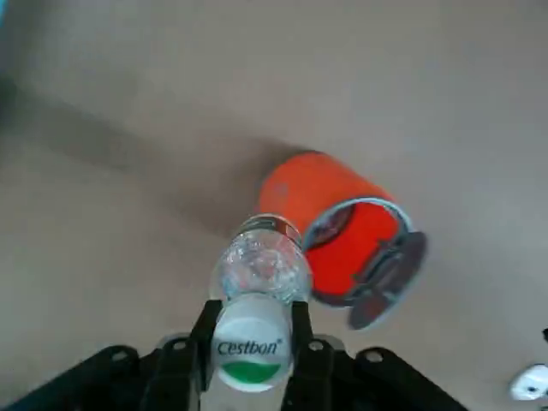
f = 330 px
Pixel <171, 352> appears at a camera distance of 4 inches.
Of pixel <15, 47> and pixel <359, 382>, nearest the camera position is pixel <359, 382>.
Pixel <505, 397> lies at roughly 41 inches from the camera.
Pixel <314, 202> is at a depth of 15 inches.
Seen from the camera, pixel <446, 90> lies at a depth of 23 inches.
